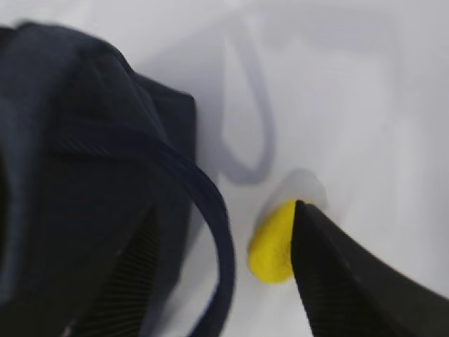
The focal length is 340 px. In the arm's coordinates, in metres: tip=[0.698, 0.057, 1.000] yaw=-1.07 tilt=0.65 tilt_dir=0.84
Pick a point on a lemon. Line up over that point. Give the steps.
Lemon: pixel (270, 246)
Spot straight below the gripper: (270, 221)
Gap right in the image ≈ 0.000 m
Gap up in the image ≈ -0.019 m
Image right, in the arm's axes = (cos(yaw), sin(yaw)) = (cos(-1.07), sin(-1.07)) = (0.480, -0.877)
Image up, in the arm's axes = (-sin(yaw), cos(yaw)) = (0.877, 0.480)
Move = gap right · image right + gap up · image up = 0.000 · (0.480, -0.877) + (-0.019) · (0.877, 0.480) = (-0.017, -0.009) m
Target = tip + move = (0.698, 0.057) + (-0.017, -0.009) = (0.681, 0.048) m
Length of the move = √((-0.017)² + (-0.009)²) = 0.019 m
Lined up before the move (within 0.02 m)? 0.019 < 0.02, so yes
